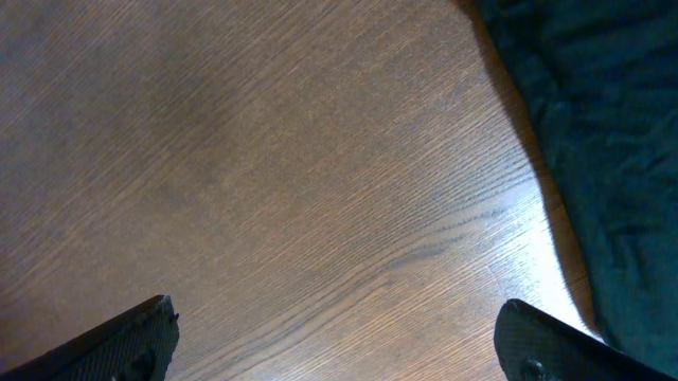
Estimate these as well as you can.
### Please tell me the depth of the point at (57, 338) as seen from the camera. Round it.
30 cm

### Please tell me the depth of the point at (408, 269) as seen from the camera. Round it.
26 cm

### Please tell me the depth of the point at (462, 192) as seen from the camera. Round it.
25 cm

### Please tell me the depth of the point at (425, 181) as seen from the camera. Round it.
25 cm

